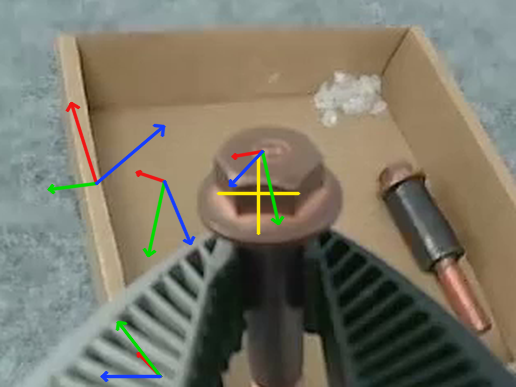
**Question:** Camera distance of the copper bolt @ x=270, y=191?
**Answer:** 10.6 centimeters

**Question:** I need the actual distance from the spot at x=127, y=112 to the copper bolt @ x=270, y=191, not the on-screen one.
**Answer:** 21.3 centimeters

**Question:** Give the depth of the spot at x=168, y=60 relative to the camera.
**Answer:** 29.7 centimeters

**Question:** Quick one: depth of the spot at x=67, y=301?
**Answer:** 25.9 centimeters

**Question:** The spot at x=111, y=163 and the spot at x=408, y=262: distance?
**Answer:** 12.2 centimeters

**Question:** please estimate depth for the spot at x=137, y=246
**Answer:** 27.2 centimeters

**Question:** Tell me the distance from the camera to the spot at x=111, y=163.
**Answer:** 29.2 centimeters

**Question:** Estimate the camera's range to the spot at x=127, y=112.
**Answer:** 30.8 centimeters

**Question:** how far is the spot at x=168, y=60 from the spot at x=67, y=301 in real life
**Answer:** 10.1 centimeters

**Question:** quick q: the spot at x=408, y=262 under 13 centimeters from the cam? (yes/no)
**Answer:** no

